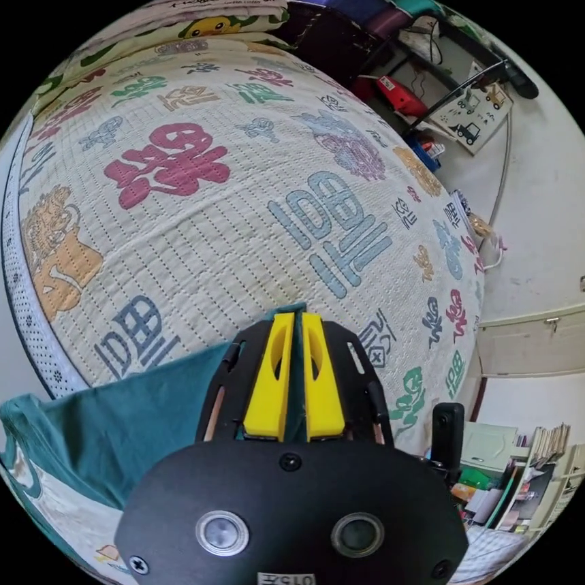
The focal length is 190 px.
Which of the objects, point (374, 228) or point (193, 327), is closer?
point (193, 327)

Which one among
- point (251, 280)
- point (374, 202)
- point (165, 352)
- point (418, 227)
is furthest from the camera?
point (418, 227)

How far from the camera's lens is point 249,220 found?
220 millimetres

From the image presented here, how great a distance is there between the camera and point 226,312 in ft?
0.616

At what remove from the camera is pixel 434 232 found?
438mm

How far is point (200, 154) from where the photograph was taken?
20.9 cm

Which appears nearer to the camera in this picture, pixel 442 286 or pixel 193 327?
pixel 193 327

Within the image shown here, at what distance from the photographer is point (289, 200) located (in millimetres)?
249

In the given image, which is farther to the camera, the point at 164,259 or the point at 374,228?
the point at 374,228

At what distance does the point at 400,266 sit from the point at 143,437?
1.458 ft

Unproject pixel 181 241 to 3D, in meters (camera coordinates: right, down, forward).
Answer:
(-0.119, -0.057, 0.184)

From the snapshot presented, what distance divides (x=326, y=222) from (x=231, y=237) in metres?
0.138

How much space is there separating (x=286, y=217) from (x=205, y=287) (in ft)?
0.441

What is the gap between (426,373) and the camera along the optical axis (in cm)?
31.8

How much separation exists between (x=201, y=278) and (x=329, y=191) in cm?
23.6

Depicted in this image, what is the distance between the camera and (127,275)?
15.4 centimetres

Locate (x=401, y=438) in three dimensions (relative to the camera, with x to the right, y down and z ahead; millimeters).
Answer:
(213, 278, 264)

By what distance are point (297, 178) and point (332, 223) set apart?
88 millimetres

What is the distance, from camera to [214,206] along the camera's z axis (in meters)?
0.205

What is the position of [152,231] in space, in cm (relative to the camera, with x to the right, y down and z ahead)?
(-15.2, -7.0, 17.2)

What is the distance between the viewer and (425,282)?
359mm

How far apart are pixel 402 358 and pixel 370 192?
1.043 ft

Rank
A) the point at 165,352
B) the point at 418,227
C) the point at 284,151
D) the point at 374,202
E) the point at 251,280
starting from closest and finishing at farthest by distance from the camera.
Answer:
1. the point at 165,352
2. the point at 251,280
3. the point at 284,151
4. the point at 374,202
5. the point at 418,227
